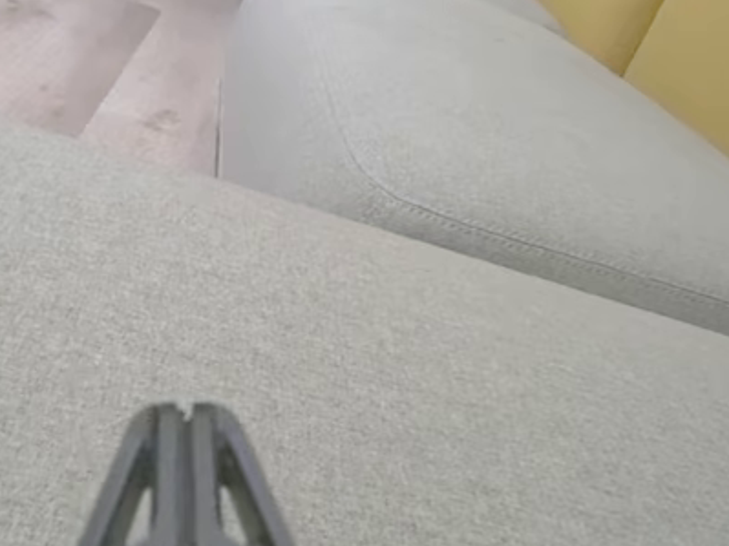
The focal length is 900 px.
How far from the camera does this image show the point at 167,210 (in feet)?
1.241

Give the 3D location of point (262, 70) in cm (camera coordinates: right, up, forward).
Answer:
(-12.3, 23.9, 107.7)

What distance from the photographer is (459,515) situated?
0.852ft

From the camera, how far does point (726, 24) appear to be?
146.5 cm

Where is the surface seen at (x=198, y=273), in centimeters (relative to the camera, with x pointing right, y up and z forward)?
(-6.2, 0.0, 32.9)

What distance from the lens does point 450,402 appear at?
1.025 ft

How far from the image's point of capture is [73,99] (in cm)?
153.4

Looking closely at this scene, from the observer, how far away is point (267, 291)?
0.335 meters

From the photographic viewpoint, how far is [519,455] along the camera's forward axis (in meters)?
0.299

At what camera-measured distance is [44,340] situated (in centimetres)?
25.5

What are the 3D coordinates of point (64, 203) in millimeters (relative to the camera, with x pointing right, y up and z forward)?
(-120, 29, 348)

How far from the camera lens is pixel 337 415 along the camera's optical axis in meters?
0.280
